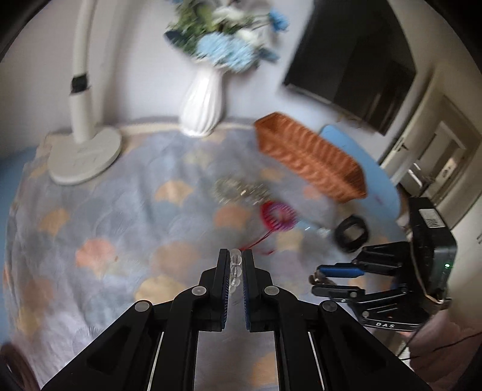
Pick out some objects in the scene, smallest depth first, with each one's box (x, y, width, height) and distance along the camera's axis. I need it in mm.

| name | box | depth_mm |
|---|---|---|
| black tape roll | [334, 215, 35, 38] | 283 |
| white vase | [179, 61, 47, 76] | 317 |
| brown wicker basket | [255, 112, 112, 91] | 386 |
| blue chair | [320, 125, 81, 97] | 505 |

